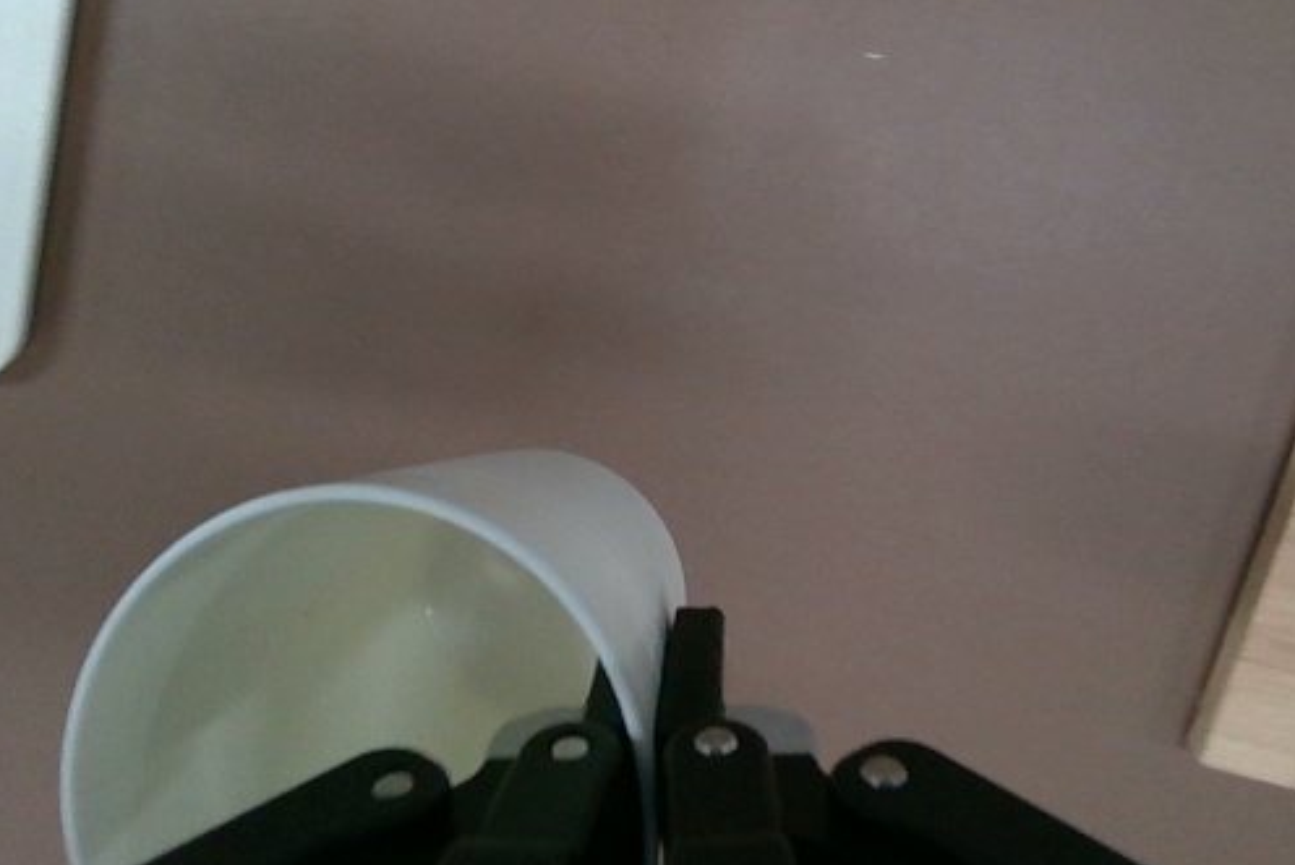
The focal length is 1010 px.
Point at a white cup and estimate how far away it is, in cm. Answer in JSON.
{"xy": [426, 604], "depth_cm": 19.7}
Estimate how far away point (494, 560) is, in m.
0.207
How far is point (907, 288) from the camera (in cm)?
44.2
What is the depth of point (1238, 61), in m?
0.423
